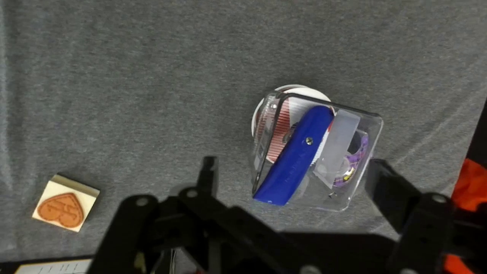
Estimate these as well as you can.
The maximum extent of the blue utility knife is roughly 4.3 inches.
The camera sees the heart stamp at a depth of 12.2 inches.
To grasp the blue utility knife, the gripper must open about 1.2 inches.
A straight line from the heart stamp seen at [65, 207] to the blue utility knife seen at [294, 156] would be 10.1 inches long.
